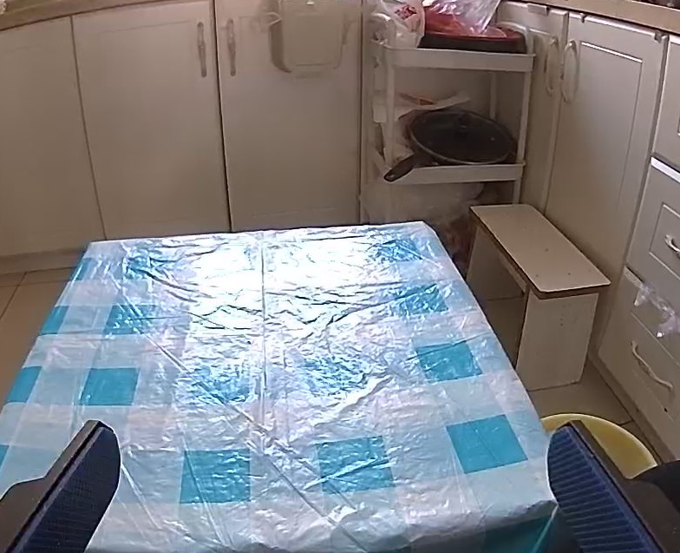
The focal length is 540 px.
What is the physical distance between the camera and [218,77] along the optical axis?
1.268 meters

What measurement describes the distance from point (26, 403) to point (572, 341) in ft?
3.217

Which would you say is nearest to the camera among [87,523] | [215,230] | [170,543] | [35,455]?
[87,523]

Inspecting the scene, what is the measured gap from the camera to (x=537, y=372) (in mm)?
1059

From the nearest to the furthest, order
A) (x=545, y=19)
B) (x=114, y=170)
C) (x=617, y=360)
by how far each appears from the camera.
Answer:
(x=617, y=360), (x=545, y=19), (x=114, y=170)

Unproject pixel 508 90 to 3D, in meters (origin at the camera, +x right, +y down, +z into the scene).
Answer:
(0.439, -0.481, 1.284)

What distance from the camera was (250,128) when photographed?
1.351 metres

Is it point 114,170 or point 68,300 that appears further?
point 114,170

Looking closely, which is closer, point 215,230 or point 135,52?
point 135,52

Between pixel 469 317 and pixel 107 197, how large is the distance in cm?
115.3

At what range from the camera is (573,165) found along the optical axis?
107.4 centimetres

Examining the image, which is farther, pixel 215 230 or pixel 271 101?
pixel 215 230

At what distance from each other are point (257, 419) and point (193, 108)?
3.469ft

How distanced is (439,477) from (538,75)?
1.069 m

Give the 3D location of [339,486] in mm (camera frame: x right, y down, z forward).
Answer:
(0, 161, 390)

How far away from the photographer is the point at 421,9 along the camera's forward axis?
1134mm

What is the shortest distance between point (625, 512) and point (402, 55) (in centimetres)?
114.1

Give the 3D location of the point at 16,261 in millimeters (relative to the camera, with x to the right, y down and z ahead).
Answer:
(-988, -45, 1420)

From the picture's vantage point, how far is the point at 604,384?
1078 mm

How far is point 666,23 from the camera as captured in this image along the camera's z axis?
0.695 metres

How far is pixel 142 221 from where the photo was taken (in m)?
1.434

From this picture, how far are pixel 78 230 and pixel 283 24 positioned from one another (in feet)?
2.696

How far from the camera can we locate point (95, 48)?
1169 millimetres
